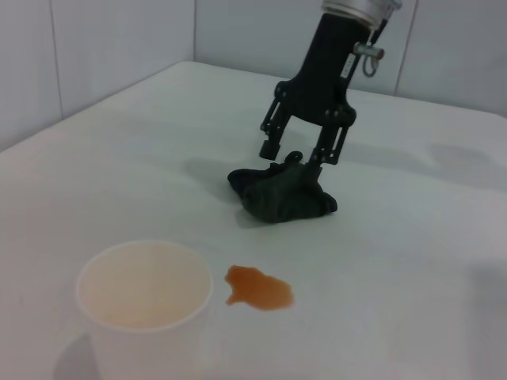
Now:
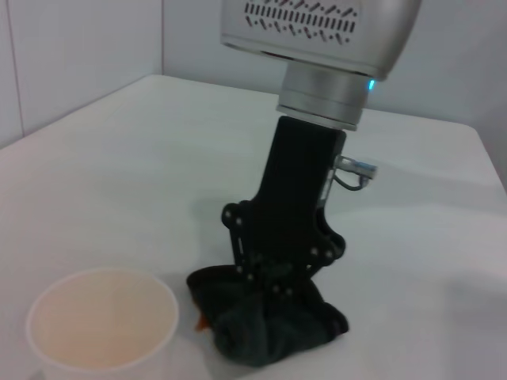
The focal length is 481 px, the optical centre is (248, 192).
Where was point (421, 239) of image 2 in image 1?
[450, 226]
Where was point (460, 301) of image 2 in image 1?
[487, 287]
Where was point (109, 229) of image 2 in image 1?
[144, 209]
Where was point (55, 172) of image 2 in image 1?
[93, 155]
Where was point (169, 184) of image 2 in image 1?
[200, 167]
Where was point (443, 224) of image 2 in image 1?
[472, 212]
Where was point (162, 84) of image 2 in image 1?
[193, 70]
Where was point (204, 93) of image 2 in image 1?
[235, 80]
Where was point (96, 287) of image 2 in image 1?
[136, 260]
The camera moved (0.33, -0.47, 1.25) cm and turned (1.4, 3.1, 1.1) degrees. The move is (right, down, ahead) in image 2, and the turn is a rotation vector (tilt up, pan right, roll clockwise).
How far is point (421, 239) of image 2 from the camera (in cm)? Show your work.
In image 1: (450, 226)
Lens distortion: small
Corrected for the turn = (450, 226) rotated by (-1.4, -3.1, -1.1) degrees = (421, 233)
Parallax in y = 233 − 239 = -6 px, too small to triangulate
Depth by eye ≈ 49.9 cm
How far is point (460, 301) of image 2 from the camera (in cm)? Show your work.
In image 1: (487, 287)
Lens distortion: small
Corrected for the turn = (487, 287) rotated by (-1.4, -3.1, -1.1) degrees = (458, 292)
Parallax in y = 292 − 301 = -9 px, too small to triangulate
Depth by eye ≈ 41.6 cm
